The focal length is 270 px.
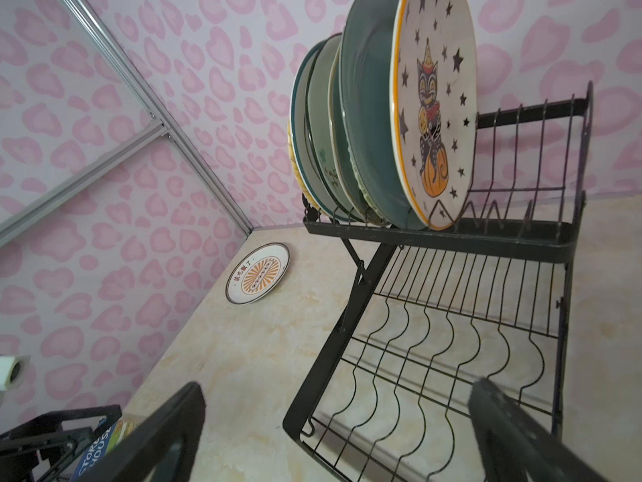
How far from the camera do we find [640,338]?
0.990ft

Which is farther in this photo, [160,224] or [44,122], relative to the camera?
[160,224]

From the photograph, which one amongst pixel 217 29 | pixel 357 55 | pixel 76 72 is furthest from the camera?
pixel 76 72

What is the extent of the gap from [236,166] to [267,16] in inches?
15.67

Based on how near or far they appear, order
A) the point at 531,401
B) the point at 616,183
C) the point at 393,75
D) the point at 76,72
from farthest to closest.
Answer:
the point at 76,72
the point at 616,183
the point at 531,401
the point at 393,75

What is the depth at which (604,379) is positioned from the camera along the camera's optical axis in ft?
0.96

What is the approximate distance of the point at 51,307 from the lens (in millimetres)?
622

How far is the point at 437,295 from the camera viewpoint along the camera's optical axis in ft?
1.51

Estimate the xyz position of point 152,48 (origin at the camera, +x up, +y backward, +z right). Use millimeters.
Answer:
(437, -678, -407)

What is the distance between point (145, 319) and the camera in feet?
2.51

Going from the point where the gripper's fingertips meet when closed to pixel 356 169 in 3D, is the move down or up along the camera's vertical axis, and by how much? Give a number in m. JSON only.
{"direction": "up", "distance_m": 0.106}

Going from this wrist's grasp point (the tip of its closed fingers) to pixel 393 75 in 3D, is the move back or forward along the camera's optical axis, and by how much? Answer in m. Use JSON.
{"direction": "forward", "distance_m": 0.085}

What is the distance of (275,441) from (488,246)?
16.51 inches

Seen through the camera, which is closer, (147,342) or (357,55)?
(357,55)

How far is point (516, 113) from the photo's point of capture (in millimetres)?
308

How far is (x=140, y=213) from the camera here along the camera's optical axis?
76.4cm

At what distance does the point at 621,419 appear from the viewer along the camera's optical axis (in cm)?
26.7

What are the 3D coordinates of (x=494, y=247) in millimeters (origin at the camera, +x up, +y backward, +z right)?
(-5, -203, 135)

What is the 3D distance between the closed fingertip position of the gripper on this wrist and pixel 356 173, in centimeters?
16.8

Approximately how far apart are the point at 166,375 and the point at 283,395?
351mm

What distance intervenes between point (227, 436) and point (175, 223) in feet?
1.92

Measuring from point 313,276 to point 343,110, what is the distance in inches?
19.04

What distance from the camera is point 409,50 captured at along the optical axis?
0.21 m

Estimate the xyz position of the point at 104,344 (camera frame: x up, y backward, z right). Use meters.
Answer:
(-0.240, -0.691, -0.534)

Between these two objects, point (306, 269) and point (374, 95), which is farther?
point (306, 269)

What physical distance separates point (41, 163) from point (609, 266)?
1.07 meters

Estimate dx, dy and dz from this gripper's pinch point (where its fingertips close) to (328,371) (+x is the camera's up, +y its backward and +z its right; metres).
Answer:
(-0.143, -0.333, 0.009)
